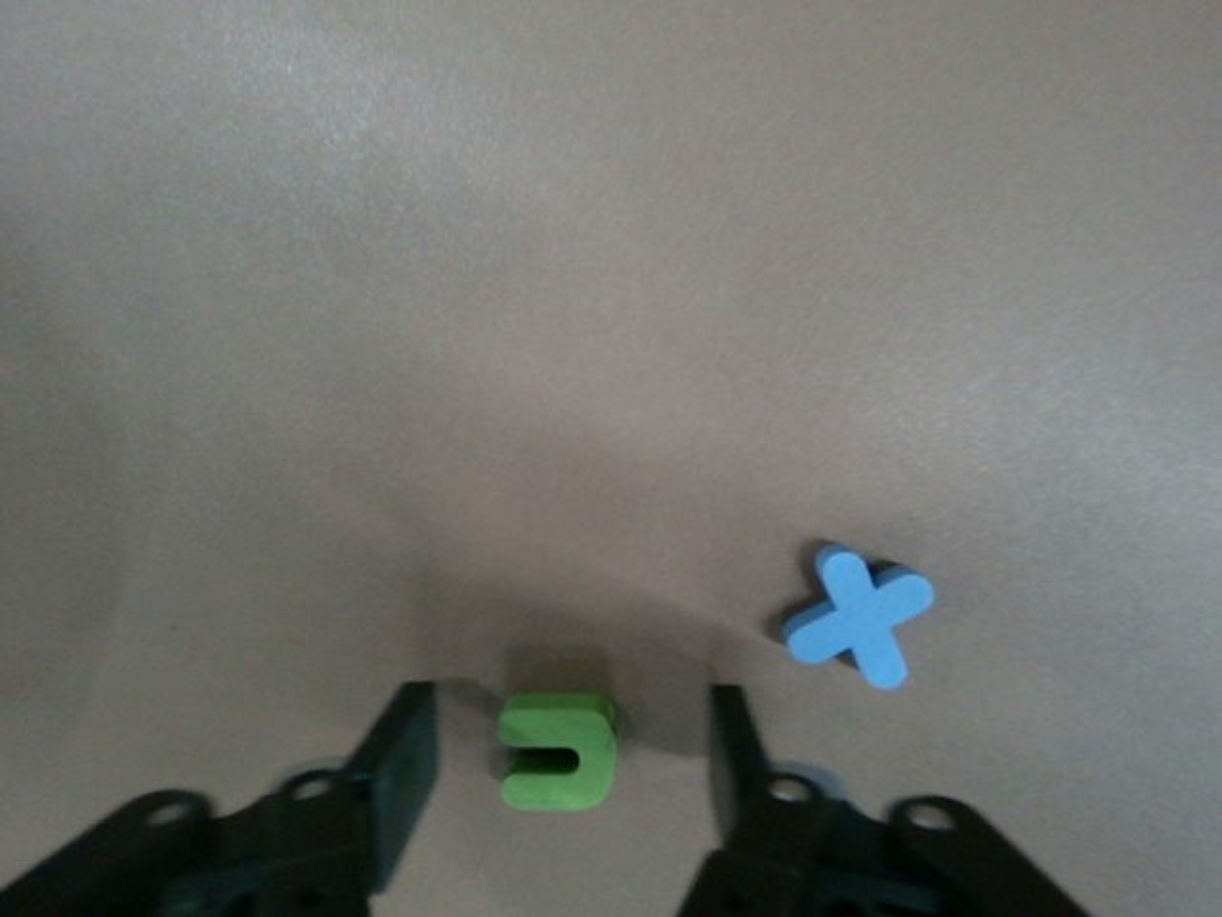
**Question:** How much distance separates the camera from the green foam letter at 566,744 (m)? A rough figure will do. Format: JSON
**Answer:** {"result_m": 0.15}

